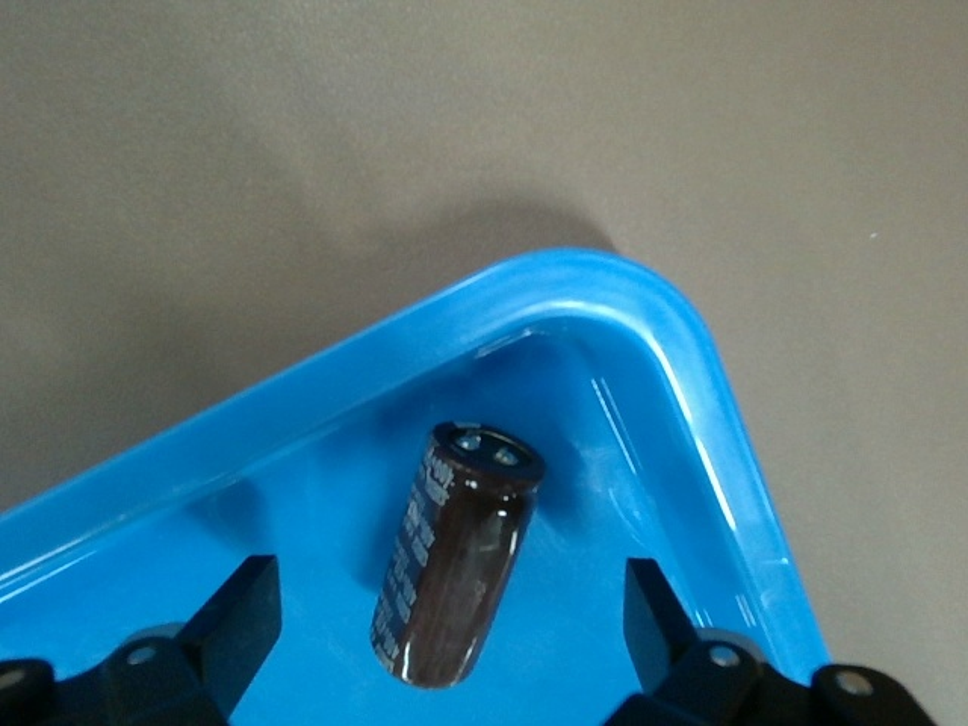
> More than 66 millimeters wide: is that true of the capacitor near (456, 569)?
No.
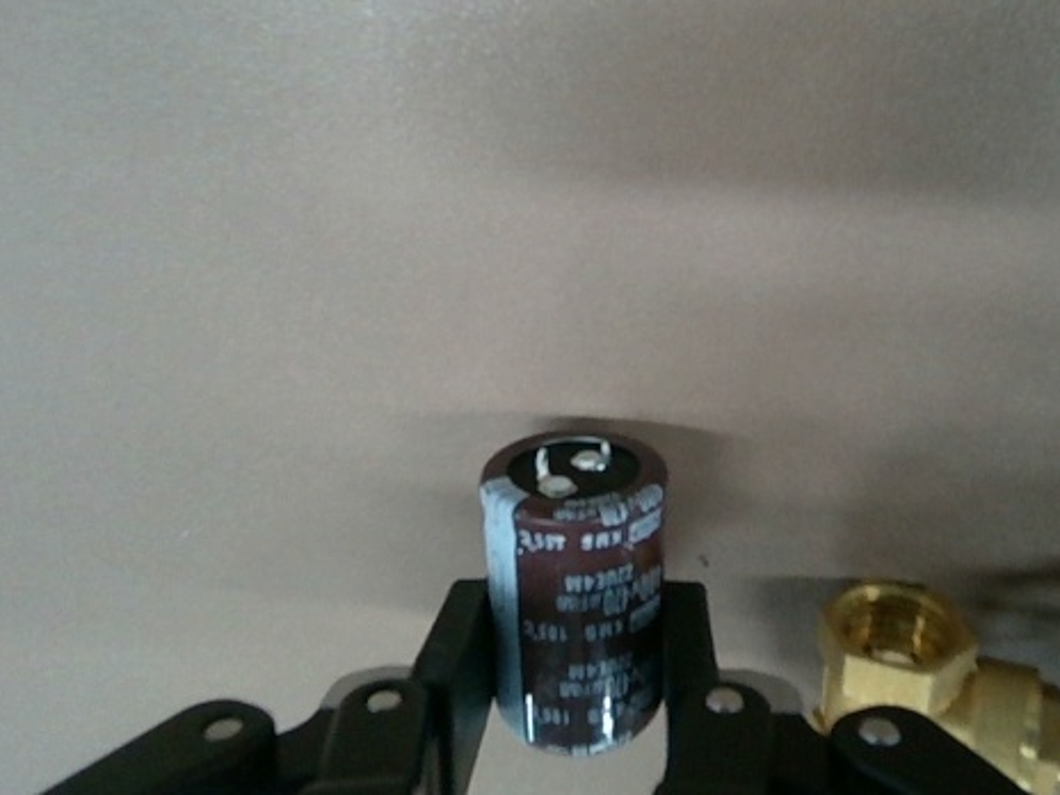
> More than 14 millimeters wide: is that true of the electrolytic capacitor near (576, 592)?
Yes.
